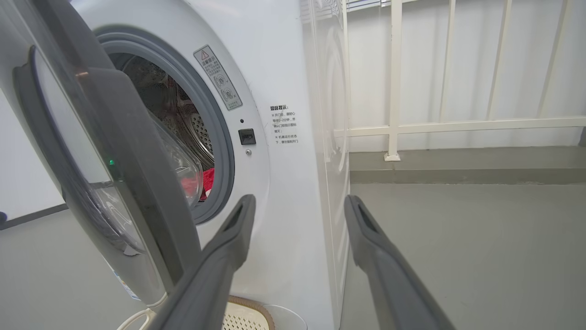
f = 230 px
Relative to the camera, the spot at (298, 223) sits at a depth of 332 millimetres.
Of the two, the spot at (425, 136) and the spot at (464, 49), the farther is the spot at (425, 136).
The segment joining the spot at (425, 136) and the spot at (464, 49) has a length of 424 millimetres.
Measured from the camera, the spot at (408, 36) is 1017 millimetres away.
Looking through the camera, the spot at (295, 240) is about 348 millimetres away.
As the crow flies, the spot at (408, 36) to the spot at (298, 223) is 1138 millimetres.
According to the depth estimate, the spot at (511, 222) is 740 millimetres from the camera.
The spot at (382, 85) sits 1118 millimetres from the camera.
